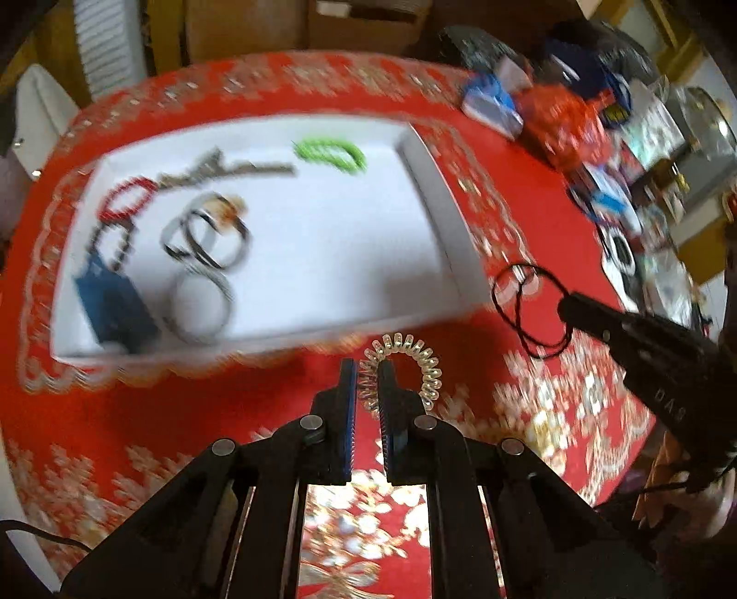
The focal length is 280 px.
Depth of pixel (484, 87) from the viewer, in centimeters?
~34.2 centimeters
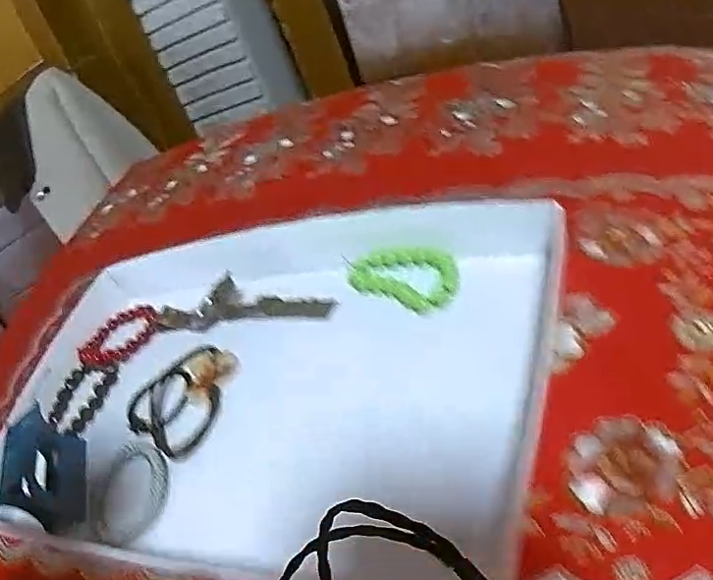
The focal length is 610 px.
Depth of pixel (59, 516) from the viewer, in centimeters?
~29.3 centimeters
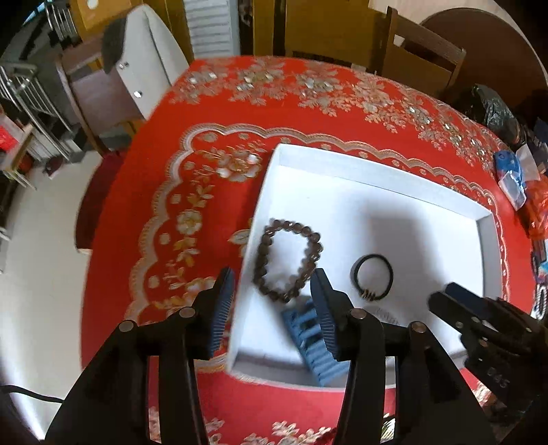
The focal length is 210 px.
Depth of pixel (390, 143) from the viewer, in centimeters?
~25.0 centimeters
